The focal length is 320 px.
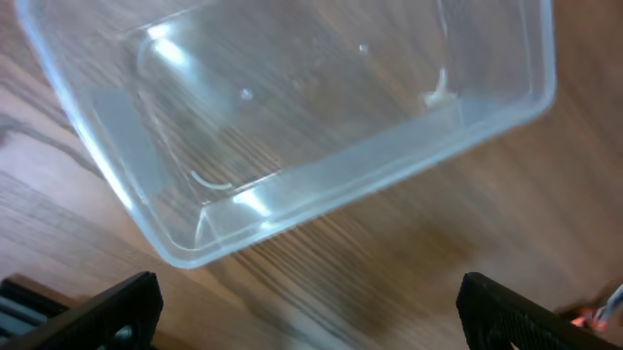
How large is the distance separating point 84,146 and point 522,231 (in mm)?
485

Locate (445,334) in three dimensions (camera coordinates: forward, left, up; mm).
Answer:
(405, -172, -205)

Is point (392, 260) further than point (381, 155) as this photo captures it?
Yes

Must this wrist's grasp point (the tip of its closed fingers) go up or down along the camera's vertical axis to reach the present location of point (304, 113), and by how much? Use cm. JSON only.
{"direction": "up", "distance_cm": 9.4}

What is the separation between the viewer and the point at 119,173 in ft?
0.91

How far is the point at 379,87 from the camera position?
1.023 feet

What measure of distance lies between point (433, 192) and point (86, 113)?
0.34 meters

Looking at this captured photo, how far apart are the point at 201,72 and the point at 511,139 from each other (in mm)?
340

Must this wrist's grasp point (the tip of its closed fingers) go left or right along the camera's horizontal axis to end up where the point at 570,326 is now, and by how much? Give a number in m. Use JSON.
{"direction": "right", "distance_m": 0.053}

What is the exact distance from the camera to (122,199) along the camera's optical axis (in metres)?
0.28

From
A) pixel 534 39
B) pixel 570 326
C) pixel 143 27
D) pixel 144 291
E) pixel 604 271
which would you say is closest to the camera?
pixel 570 326

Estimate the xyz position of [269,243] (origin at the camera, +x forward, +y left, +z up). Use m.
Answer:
(0.324, 0.044, -0.069)

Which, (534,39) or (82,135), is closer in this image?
(82,135)

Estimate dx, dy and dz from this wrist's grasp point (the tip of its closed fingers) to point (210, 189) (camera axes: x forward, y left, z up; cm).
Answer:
(20.3, 9.5, 2.1)

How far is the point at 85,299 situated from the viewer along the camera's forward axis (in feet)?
0.98

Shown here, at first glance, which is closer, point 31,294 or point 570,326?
point 570,326

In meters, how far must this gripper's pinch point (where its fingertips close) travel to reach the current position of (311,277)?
0.26

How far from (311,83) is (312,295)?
0.23 meters

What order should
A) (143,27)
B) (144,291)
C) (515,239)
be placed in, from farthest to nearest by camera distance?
(515,239) → (143,27) → (144,291)

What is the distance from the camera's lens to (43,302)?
286mm

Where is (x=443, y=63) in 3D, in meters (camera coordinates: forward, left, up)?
(0.321, -0.134, 0.115)

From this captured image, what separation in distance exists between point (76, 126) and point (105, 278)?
143 mm

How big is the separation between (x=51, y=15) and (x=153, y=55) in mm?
76

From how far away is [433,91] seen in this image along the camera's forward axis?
32.5cm

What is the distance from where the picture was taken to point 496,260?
0.40 meters

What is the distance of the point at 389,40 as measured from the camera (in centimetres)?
30.4

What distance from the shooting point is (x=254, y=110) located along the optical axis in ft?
0.95
